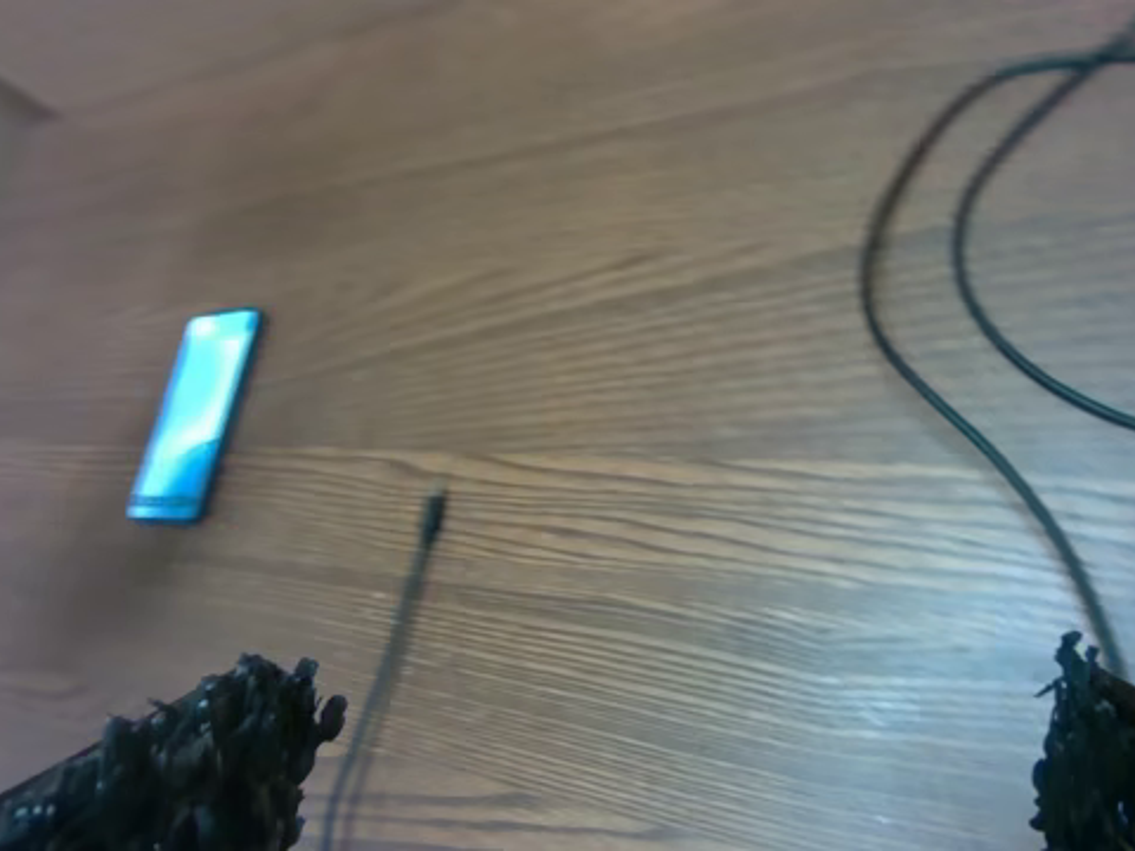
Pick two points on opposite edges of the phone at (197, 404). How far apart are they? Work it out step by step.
True size ≈ 15.5 cm
Edge pixels: (162, 521), (225, 313)
Size in the image = √((225 − 162)² + (521 − 313)²) = 217 px
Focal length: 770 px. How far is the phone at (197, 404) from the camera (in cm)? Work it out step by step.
Depth = focal length × true size / size in the image = 770 × 15.5 / 217 = 55.0 cm
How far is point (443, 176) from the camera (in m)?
0.531
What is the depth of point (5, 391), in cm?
68.6
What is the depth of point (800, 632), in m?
0.328
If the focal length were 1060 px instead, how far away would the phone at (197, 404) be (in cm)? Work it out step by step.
Depth = focal length × true size / size in the image = 1060 × 15.5 / 217 = 75.7 cm
